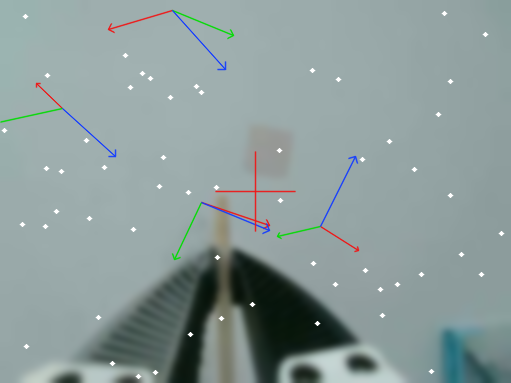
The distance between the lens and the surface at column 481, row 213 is 20 inches.
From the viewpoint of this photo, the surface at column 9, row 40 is 14 inches away.
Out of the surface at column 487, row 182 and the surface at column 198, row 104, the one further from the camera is the surface at column 487, row 182.
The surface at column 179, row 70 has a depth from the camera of 15 inches.
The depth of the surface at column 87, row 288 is 15 inches.
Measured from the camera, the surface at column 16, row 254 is 14 inches away.
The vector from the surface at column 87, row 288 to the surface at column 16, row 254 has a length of 3 inches.
